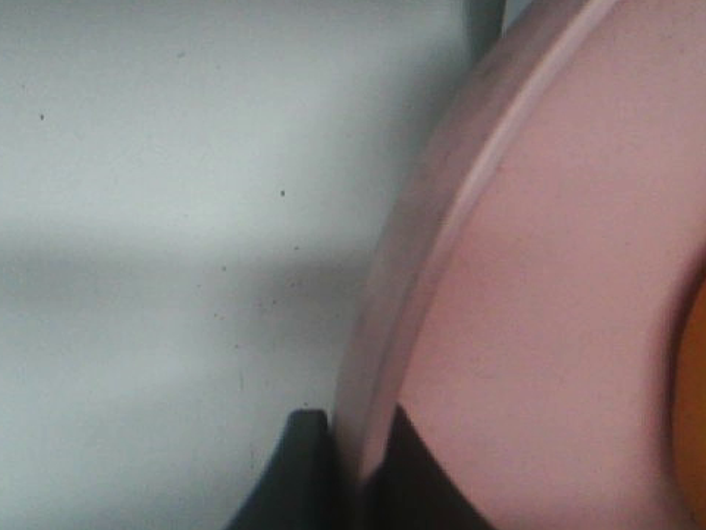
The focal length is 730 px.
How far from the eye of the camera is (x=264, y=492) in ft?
0.289

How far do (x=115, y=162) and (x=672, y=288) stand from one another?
0.386 ft

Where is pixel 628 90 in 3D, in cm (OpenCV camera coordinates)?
(4.4, -2.8, 12.0)

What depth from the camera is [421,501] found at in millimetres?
88

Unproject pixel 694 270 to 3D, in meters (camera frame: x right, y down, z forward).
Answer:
(0.066, 0.001, 0.146)

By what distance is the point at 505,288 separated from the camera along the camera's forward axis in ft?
0.411

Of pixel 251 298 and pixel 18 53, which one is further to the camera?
pixel 251 298

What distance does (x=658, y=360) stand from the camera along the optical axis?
0.486 ft

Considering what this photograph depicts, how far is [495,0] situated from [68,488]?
0.550ft

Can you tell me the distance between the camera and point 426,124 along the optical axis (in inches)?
7.90

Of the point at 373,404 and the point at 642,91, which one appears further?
the point at 642,91

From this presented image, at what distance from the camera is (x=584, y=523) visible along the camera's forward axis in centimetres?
14.6

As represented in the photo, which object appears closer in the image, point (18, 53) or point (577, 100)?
point (577, 100)

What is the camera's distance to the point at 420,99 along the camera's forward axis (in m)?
0.198

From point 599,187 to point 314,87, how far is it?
8.1 centimetres

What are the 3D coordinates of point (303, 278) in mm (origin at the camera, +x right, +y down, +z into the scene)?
(-13, 3, 189)

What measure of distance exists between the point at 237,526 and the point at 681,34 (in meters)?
0.100

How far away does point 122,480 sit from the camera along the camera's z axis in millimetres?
173

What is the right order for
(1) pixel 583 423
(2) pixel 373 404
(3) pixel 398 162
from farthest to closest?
1. (3) pixel 398 162
2. (1) pixel 583 423
3. (2) pixel 373 404

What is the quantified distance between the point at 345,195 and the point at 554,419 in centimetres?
8.1

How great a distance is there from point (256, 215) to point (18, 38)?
63 millimetres

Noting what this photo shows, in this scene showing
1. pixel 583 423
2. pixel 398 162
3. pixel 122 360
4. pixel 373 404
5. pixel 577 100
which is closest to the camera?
pixel 373 404

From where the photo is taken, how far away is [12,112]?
0.148 m
